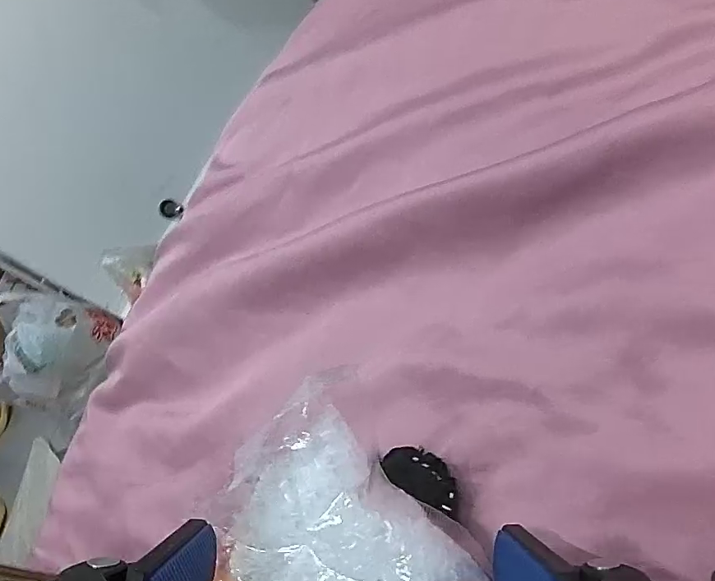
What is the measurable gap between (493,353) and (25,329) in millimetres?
1180

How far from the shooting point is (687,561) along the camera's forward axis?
11.6cm

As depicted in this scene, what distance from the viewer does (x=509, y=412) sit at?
6.68 inches

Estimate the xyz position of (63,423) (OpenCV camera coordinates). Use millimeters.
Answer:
(-730, 309, 1370)

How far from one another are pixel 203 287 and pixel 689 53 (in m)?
0.242

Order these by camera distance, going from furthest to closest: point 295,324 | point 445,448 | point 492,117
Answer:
point 295,324 > point 492,117 > point 445,448

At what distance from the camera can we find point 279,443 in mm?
136

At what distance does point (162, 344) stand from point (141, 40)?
42.51 inches

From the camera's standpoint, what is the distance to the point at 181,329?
0.301 meters

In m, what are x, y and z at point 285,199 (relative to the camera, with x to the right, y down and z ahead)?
(-0.034, -0.044, 0.291)

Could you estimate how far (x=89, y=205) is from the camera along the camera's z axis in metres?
1.163

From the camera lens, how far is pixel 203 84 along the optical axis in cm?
127.3

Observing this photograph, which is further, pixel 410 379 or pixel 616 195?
pixel 410 379

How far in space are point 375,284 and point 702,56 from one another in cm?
14.8

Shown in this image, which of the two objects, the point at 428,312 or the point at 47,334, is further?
the point at 47,334

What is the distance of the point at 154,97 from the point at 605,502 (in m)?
1.266

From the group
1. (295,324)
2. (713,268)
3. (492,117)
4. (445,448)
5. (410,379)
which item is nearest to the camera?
(713,268)

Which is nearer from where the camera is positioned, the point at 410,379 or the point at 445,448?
the point at 445,448

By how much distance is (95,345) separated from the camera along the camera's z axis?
1.201m

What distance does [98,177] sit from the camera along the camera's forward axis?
45.98 inches

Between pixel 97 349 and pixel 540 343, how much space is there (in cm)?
119.8

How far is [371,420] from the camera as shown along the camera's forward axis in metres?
0.201

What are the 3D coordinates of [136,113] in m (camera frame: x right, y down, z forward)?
(-0.455, -0.381, 1.193)
